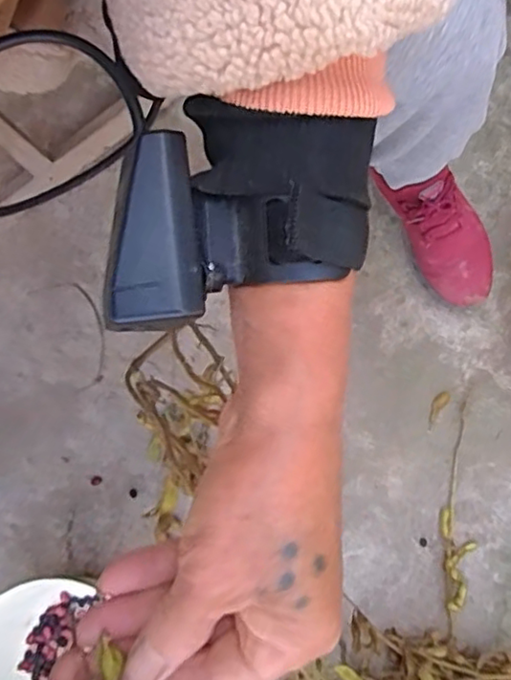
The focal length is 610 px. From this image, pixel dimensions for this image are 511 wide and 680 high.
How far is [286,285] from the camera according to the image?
8.23 inches

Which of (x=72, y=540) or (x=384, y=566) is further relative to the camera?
(x=72, y=540)

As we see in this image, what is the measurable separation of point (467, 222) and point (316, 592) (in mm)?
491

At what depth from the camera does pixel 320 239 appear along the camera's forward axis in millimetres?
198

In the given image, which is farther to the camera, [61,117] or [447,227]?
[61,117]

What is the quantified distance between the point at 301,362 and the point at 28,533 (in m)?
0.642

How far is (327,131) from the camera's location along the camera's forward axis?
0.201 metres

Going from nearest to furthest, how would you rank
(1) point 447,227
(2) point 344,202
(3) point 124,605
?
(2) point 344,202 < (3) point 124,605 < (1) point 447,227

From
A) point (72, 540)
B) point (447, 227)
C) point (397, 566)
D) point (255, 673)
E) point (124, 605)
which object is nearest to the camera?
point (255, 673)

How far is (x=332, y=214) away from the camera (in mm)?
200

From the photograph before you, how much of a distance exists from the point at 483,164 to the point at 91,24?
1.612 ft

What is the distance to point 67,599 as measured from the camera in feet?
2.473

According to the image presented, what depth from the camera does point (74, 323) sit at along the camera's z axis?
74.8 centimetres

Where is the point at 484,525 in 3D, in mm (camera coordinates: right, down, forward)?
(249, 194, 671)

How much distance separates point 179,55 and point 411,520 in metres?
0.602

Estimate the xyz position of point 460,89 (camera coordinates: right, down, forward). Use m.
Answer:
(0.111, -0.137, 0.304)

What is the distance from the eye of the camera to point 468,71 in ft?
0.953

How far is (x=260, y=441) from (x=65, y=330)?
57.9cm

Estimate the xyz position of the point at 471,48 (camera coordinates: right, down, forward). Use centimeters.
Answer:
(10.6, -14.4, 27.2)

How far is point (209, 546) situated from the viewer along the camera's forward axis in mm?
216

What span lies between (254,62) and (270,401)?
110 millimetres

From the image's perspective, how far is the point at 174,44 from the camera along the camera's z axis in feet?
0.624
